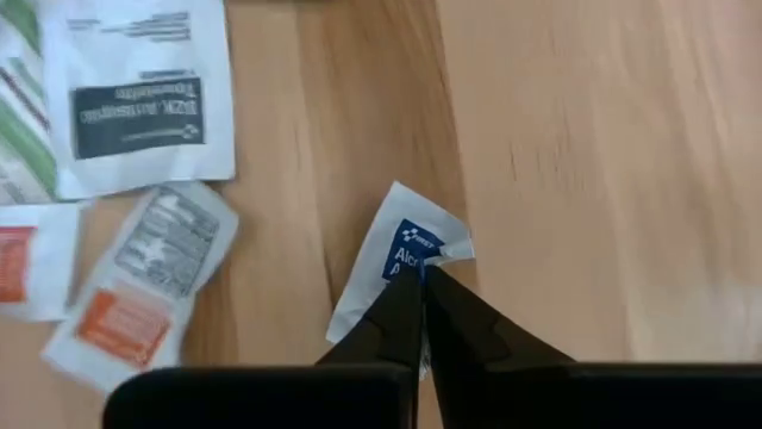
### To grab the green strip near x=17, y=135 from the side while staying clear of the blue label near x=417, y=244, approach from its right or left side, camera's view?
left

### Measured horizontally, which side edge of the photo is a longer distance from the green strip near x=17, y=135: right or left?
right

### Reading the picture upward from its lower edge, which comes last, the orange-print packet near x=117, y=340 or the green strip near x=17, y=135?
the green strip

### Would the blue label near x=417, y=244 have to shift right in the image to move horizontally toward the orange-print packet near x=117, y=340?
no

